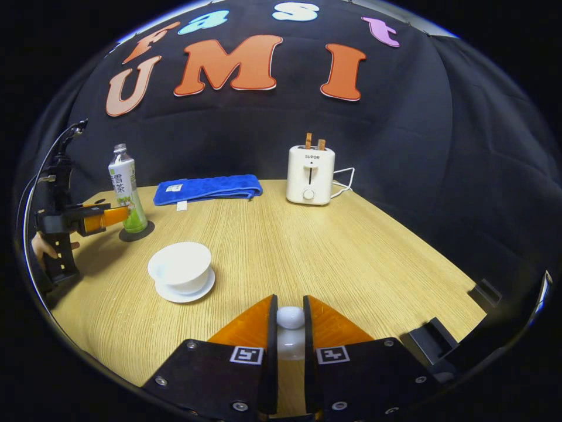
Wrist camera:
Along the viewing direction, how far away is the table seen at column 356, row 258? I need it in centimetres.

29.3 centimetres.

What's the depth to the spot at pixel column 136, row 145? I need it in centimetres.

53.9 centimetres.

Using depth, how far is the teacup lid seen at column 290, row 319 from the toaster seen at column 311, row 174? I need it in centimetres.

43.6 centimetres.

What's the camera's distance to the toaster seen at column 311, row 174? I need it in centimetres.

49.1 centimetres.

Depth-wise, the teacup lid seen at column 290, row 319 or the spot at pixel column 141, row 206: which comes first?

The teacup lid seen at column 290, row 319.

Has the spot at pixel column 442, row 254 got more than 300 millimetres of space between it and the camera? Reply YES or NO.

YES.

